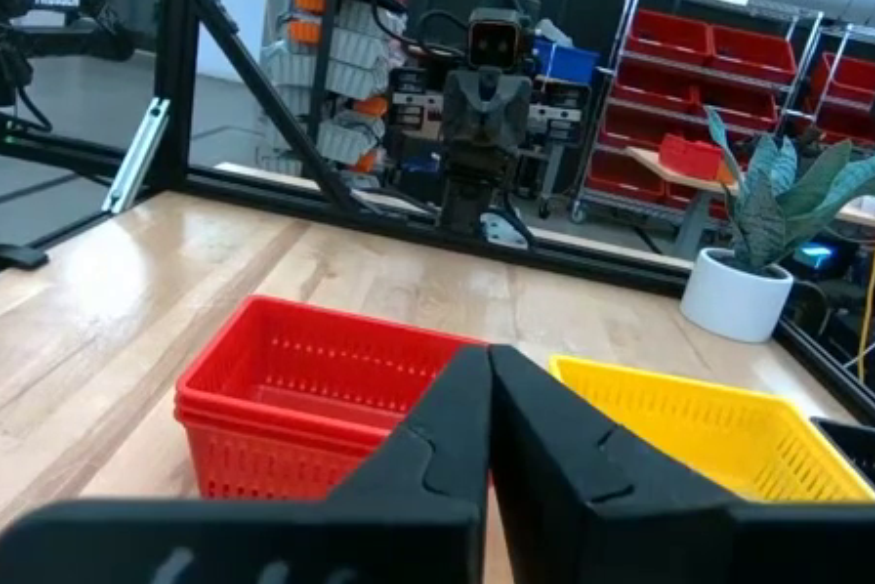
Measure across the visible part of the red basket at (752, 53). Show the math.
Physical span ≈ 44.6 cm
Edges: (714, 48), (796, 63)
Span in pixels = √((796 − 714)² + (63 − 48)²) = 83 px
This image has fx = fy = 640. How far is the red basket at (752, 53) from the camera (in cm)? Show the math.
Distance from the camera = focal length × physical span ÷ span in pixels = 640 × 44.6 ÷ 83 = 343.9 cm
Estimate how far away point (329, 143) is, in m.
2.73
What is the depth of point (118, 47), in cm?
74.0
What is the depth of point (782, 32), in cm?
373.0
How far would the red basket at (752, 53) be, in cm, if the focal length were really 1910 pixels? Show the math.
Distance from the camera = focal length × physical span ÷ span in pixels = 1910 × 44.6 ÷ 83 = 1026.3 cm
